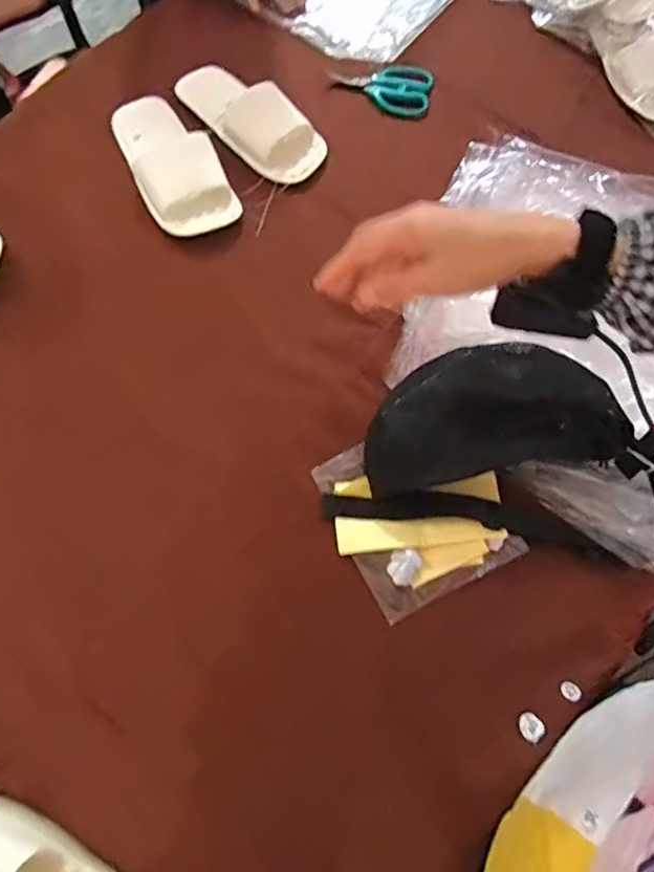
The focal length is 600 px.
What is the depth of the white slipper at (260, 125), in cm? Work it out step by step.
Opposite edges: (199, 68), (312, 174)
True size parallel to the image plane ~ 20.4 cm
Size in the image = sqrt((312 - 199)**2 + (174 - 68)**2) = 155 px
Distance from the camera = focal length * true size / size in the image = 600 * 20.4 / 155 = 79.0 cm
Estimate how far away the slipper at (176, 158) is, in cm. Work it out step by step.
Opposite edges: (142, 97), (207, 234)
True size parallel to the image plane ~ 18.9 cm
Size in the image = sqrt((207 - 142)**2 + (234 - 97)**2) = 152 px
Distance from the camera = focal length * true size / size in the image = 600 * 18.9 / 152 = 74.6 cm
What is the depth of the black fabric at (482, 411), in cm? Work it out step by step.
Opposite edges: (364, 469), (632, 425)
True size parallel to the image plane ~ 28.8 cm
Size in the image = sqrt((632 - 364)**2 + (469 - 425)**2) = 272 px
Distance from the camera = focal length * true size / size in the image = 600 * 28.8 / 272 = 63.5 cm
